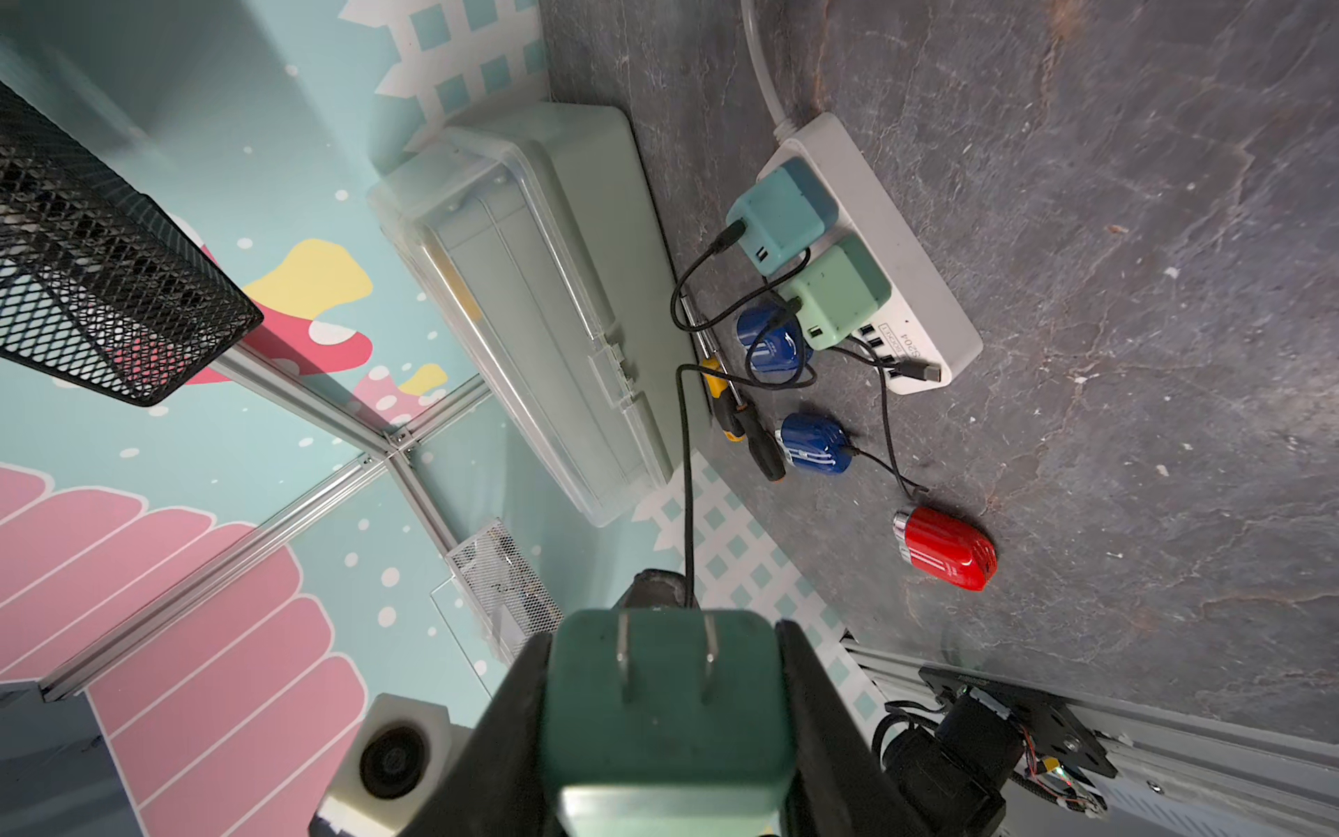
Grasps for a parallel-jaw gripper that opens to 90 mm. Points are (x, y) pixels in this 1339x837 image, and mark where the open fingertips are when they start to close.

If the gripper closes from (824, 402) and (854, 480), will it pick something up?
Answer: Yes

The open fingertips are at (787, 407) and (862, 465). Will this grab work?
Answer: Yes

